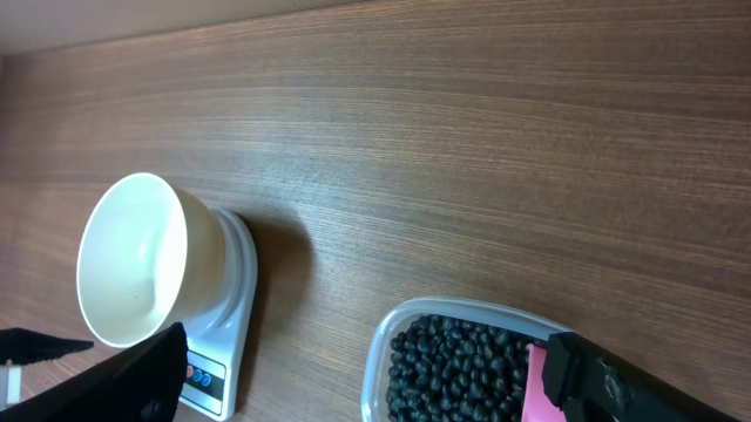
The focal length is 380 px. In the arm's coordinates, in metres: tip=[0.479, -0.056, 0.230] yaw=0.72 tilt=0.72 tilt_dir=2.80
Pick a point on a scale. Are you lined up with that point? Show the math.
Scale: at (217, 328)
Where the gripper would land if lowered straight down: (475, 308)
Error right in the picture ≈ -0.276 m
Error up in the picture ≈ -0.034 m
Picture right, in the arm's axes = (cos(yaw), sin(yaw)) = (cos(0.72), sin(0.72)) = (0.752, 0.659)
Picture up, in the arm's axes = (-sin(yaw), cos(yaw)) = (-0.659, 0.752)
Move = error right × picture right + error up × picture up = -0.276 × (0.752, 0.659) + (-0.034) × (-0.659, 0.752) = (-0.185, -0.207) m
New position = tip + move = (0.479, -0.056) + (-0.185, -0.207) = (0.294, -0.263) m
Length of the move = √((-0.185)² + (-0.207)²) = 0.278 m
Lined up (within 0.02 m)? 0.278 ≥ 0.02, so no
